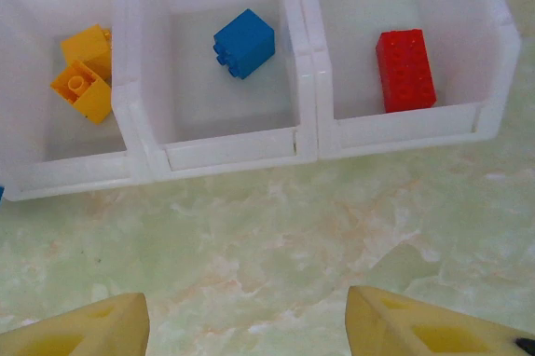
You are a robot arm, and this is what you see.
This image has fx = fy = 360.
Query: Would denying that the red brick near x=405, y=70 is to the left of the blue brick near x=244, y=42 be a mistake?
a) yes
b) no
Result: b
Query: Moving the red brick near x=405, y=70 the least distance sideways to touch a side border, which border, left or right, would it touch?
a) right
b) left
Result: a
